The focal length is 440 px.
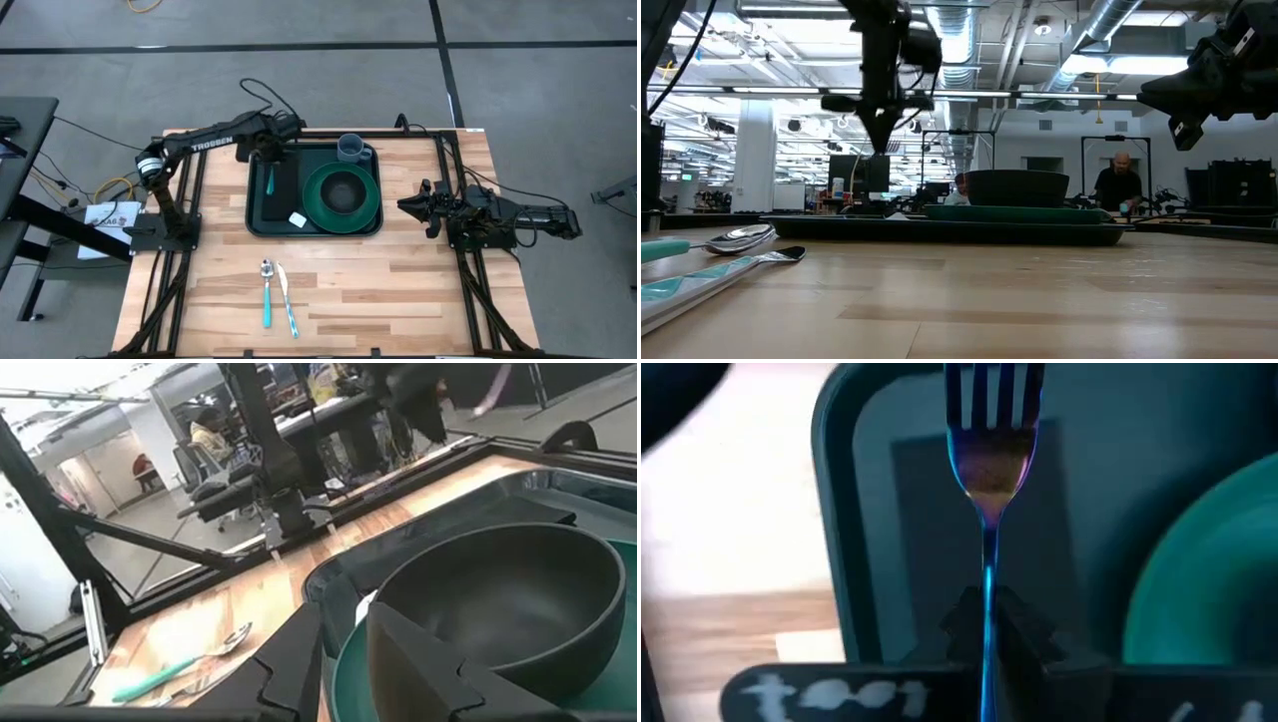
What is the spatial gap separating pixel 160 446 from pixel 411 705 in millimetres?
4276

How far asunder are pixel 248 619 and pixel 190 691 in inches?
5.21

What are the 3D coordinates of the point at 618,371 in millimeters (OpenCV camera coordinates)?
(2482, -1412, 3695)

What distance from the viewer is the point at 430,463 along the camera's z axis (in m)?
0.833

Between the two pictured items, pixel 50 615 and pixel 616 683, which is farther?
pixel 50 615

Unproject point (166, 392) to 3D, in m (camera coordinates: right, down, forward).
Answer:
(-1.410, -1.394, 3.983)

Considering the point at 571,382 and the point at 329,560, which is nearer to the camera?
the point at 329,560

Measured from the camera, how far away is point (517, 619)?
325 millimetres

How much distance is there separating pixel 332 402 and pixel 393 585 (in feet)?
3.875

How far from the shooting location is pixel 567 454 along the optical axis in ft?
1.980

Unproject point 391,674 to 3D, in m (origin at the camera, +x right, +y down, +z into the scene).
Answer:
(0.014, 0.026, 0.087)

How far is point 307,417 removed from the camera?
1337 millimetres

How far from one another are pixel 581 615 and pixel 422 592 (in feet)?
0.338

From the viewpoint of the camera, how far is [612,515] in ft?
1.489

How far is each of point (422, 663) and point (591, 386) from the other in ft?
14.781

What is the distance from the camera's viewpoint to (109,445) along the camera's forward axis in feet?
12.763

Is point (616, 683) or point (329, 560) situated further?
point (329, 560)

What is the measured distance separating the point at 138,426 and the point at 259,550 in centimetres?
366.9

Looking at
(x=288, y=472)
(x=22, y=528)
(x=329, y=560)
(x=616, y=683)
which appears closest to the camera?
(x=616, y=683)

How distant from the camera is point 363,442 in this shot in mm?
1557

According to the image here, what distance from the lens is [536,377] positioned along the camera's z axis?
362.4cm

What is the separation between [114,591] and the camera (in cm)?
73.4

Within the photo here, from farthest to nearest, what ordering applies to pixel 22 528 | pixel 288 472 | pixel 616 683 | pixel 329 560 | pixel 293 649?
pixel 22 528 > pixel 288 472 > pixel 329 560 > pixel 616 683 > pixel 293 649
